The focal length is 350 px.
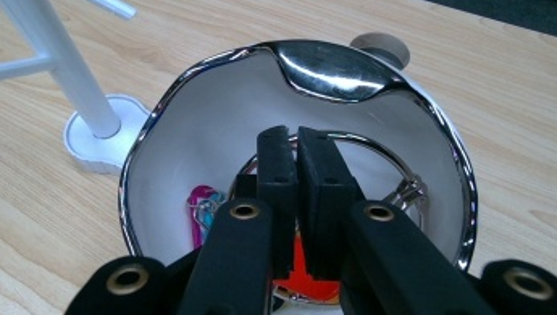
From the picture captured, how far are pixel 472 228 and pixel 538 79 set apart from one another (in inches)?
8.73

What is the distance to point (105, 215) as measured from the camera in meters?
0.221

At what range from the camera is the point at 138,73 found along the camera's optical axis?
0.285 metres

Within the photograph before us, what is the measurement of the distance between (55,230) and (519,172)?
11.78 inches

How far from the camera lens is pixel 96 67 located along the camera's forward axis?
0.950ft

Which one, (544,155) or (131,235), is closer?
(131,235)

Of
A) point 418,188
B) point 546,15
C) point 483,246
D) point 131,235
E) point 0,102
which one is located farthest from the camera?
point 546,15

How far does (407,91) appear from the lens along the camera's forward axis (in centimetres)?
12.3

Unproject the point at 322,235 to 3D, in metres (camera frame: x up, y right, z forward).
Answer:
(-0.018, 0.010, 0.081)

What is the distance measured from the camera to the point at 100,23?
31.8 cm

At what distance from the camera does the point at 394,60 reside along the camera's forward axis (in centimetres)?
28.5

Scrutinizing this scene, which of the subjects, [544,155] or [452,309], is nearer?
[452,309]

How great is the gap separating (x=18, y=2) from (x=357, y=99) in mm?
153

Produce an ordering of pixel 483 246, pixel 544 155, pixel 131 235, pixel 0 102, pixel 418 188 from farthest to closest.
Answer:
pixel 0 102
pixel 544 155
pixel 483 246
pixel 418 188
pixel 131 235

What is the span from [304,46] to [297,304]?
0.127m

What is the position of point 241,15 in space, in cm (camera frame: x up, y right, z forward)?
(13.1, -3.5, 31.8)

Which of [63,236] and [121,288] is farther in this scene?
[63,236]

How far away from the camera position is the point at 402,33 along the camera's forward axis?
30.2 cm

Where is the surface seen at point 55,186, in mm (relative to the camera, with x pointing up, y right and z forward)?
(-20, -151, 231)

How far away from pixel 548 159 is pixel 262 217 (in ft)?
0.809

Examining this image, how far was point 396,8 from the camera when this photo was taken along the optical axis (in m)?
0.318

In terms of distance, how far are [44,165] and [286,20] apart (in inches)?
8.98

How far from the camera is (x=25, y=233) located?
21.5 centimetres
